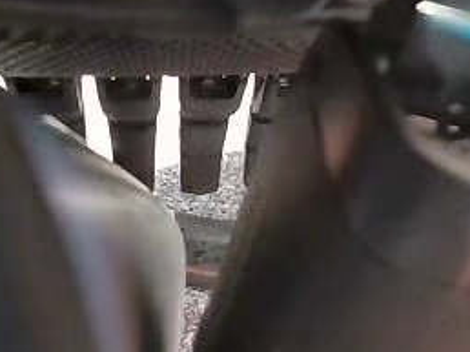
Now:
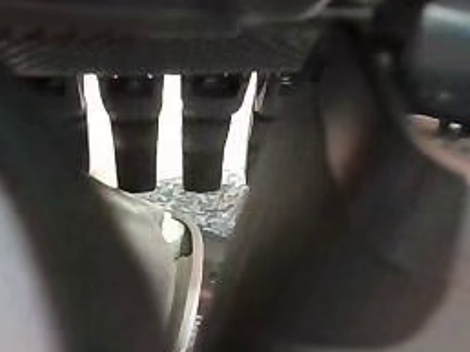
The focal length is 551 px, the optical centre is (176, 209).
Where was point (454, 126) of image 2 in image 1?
on the gripper
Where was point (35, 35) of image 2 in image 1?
on the gripper
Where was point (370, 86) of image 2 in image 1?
on the gripper
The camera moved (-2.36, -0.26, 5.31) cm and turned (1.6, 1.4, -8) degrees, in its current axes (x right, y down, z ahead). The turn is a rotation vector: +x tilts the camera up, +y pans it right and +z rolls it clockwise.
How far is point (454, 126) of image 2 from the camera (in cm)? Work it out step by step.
Same point in image 1: it moves with the camera, so can't triangulate
Depth ≈ 6.6 cm
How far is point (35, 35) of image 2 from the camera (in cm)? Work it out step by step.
Same point in image 1: it moves with the camera, so can't triangulate
Depth ≈ 7.3 cm
